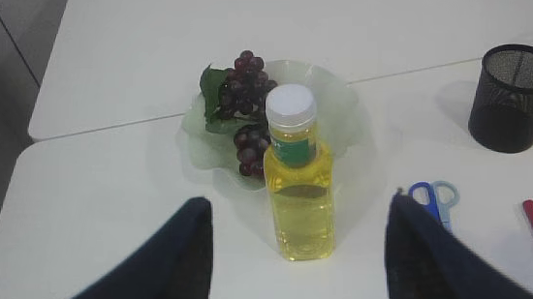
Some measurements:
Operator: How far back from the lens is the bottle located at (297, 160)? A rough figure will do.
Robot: That's 40 cm.
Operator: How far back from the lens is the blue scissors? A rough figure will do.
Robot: That's 52 cm.
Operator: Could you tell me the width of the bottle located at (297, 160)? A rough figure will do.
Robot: It measures about 6 cm.
